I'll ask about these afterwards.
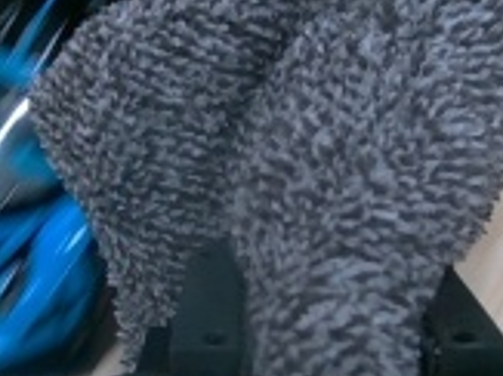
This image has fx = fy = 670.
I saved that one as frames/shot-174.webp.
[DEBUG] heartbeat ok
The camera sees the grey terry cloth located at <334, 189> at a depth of 3.2 in.
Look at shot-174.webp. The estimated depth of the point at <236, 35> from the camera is 3.4 in.
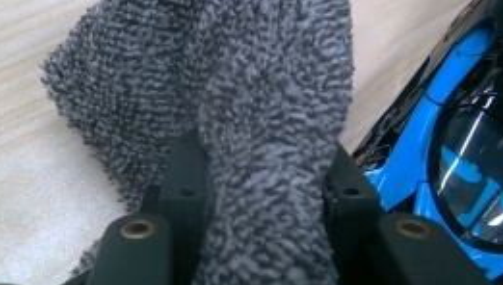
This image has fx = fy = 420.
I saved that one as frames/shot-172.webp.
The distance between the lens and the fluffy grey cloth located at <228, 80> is 3.3 in.
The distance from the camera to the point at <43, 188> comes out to 4.7 in.
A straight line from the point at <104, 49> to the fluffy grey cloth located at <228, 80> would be 1.2 in long.
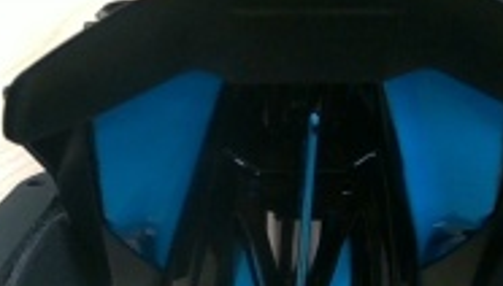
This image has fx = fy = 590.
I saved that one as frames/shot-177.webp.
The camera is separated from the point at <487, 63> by 2.6 in.
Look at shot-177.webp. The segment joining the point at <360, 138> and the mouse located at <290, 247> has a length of 0.7 in.
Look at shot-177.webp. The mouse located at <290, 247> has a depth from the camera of 3.0 in.
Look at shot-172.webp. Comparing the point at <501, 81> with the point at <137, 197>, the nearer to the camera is the point at <137, 197>.
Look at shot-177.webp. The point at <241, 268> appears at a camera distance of 3.1 in.
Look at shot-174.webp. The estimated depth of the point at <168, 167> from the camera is 3.7 in.
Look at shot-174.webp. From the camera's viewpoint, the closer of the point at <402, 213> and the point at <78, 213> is the point at <402, 213>.
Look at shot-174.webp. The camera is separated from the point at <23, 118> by 5.8 in.
